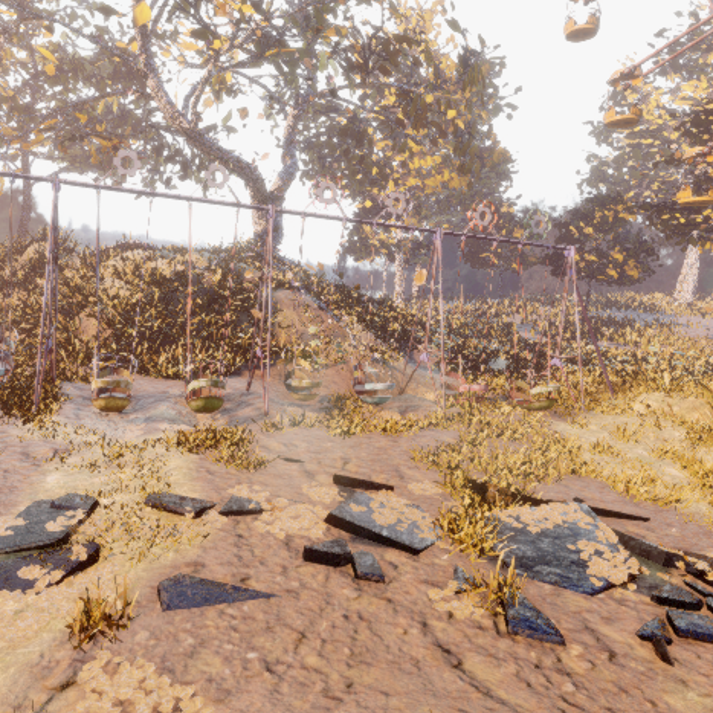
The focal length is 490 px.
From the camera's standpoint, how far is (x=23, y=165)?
133ft

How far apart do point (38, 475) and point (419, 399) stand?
1304cm

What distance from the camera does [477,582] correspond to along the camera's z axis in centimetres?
733

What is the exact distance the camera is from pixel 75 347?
17393 millimetres

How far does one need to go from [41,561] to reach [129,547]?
1.15 m

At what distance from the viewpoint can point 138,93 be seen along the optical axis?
2226 cm

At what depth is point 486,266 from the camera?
54.3 meters

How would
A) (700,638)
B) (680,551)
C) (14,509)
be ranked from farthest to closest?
(680,551)
(14,509)
(700,638)

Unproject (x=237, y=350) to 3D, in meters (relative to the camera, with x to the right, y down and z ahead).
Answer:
(-5.08, -0.32, 20.26)

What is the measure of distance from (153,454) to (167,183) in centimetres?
2553

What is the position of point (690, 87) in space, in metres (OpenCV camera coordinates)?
(41.63, -34.00, 62.92)

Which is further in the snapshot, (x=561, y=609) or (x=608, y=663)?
(x=561, y=609)

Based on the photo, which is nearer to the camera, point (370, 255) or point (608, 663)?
point (608, 663)

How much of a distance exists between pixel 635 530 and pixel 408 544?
4.70 m

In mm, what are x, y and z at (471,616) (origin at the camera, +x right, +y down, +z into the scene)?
(1409, 3257, 6704)

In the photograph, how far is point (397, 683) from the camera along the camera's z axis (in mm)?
5393

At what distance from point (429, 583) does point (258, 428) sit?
700cm

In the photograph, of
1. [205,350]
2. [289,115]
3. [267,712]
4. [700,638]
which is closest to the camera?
[267,712]

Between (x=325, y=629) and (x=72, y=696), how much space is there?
2690mm

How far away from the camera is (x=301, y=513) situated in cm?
864

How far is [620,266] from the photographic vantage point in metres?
43.1

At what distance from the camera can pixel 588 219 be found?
42.4 meters

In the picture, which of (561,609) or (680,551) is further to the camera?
(680,551)
